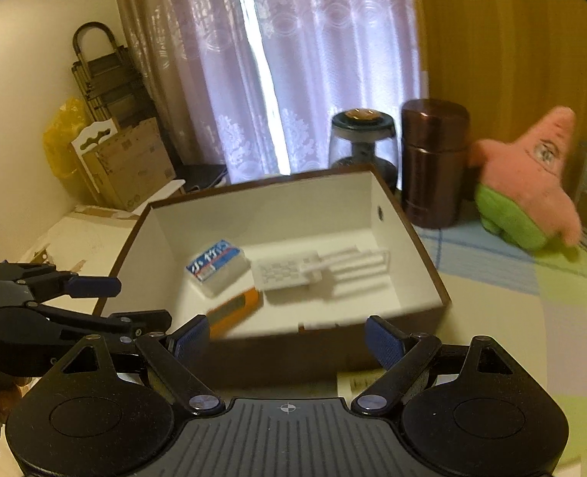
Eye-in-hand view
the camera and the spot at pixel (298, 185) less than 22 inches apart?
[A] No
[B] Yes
B
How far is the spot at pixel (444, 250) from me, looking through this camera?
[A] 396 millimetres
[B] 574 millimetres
A
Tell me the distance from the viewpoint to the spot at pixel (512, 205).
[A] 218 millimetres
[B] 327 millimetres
B
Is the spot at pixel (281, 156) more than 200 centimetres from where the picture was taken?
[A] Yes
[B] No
B
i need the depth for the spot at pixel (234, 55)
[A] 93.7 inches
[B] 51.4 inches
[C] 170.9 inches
B
